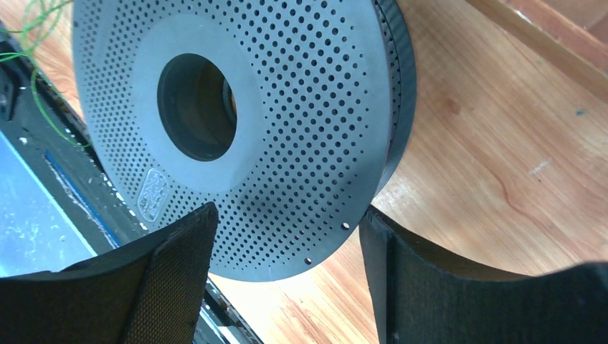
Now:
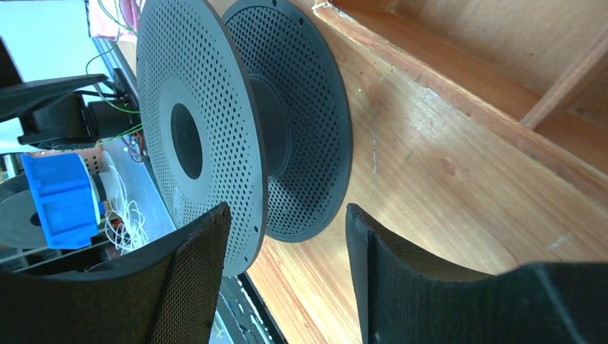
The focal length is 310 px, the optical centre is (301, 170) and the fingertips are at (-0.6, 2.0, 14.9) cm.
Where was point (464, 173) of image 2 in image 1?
[468, 112]
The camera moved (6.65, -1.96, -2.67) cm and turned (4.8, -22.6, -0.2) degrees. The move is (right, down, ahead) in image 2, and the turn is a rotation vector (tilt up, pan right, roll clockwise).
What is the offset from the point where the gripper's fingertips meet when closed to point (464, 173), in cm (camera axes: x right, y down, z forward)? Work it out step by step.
Match in image 1: (468, 112)
Lens distortion: small
Corrected for the turn = (468, 112) rotated by (-4.8, 22.6, 0.2) degrees = (678, 123)
Disparity in x = 678 - 464 = 214 px
Pixels from centre = 678 - 301 = 377 px
Depth = (focal length * move right - pixels from centre * move ahead) / disparity = (310 * 6.65 - 377 * (-2.67)) / 214 = (2061.5 - (-1006.59)) / 214 = 3068.09 / 214 = 14.3 cm
Right of the camera = (x - centre x) * depth / focal length = (464 - 301) * 14.3 / 310 = 7.5 cm
Down from the camera = (y - centre y) * depth / focal length = (173 - 170) * 14.3 / 310 = 0.1 cm
Offset = (right, down, depth) - fingertips = (7.5, 0.1, 14.3) - (-0.6, 2.0, 14.9) = (8.1, -1.9, -0.6) cm
If I closed now, would that point be between the fingertips? no
